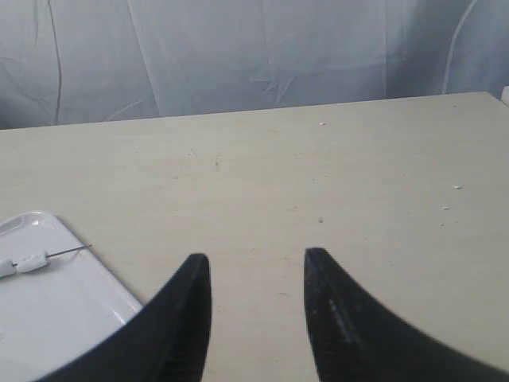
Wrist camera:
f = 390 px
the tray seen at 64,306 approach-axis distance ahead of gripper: 18.9 cm
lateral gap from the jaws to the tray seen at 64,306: left: 16.7 cm
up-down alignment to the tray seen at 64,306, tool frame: down: 15.9 cm
